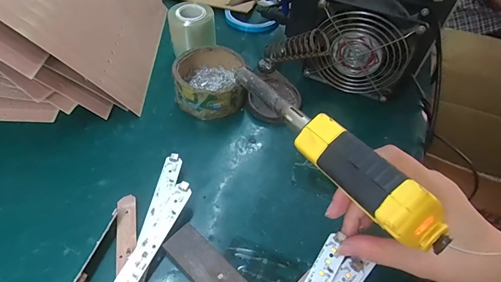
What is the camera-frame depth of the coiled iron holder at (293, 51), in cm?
39.2
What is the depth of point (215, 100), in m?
0.370
